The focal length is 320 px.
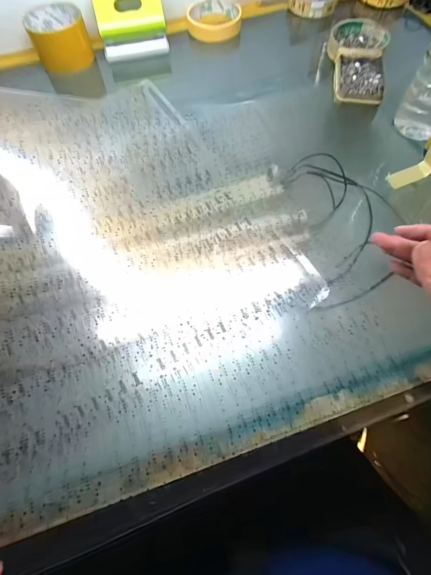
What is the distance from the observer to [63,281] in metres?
0.298

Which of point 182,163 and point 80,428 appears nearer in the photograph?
point 80,428

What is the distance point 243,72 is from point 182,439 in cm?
66.6

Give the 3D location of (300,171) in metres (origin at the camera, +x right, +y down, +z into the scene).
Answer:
(0.156, -0.212, 0.581)

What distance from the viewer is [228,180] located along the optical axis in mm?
375

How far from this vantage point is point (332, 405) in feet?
0.873

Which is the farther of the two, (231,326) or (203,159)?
(203,159)

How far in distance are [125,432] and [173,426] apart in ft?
0.126

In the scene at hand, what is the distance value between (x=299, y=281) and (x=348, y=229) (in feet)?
1.001

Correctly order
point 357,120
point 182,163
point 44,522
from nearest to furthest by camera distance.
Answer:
point 44,522
point 182,163
point 357,120

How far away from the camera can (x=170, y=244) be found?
33.4 cm

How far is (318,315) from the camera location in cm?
29.9

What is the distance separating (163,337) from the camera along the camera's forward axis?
0.291 meters

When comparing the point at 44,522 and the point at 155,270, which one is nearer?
the point at 44,522

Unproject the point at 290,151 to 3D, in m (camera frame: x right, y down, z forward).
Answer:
(0.168, -0.306, 0.711)

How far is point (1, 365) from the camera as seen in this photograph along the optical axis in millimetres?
260

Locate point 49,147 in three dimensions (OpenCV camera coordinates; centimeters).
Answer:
(-16.9, -14.3, 32.0)

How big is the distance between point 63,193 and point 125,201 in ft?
0.200

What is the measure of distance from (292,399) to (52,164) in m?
0.321

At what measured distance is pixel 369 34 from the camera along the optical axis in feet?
1.602

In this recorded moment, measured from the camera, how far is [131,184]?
1.152ft

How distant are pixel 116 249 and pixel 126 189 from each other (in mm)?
75

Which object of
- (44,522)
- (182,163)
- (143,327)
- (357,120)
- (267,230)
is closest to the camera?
(44,522)
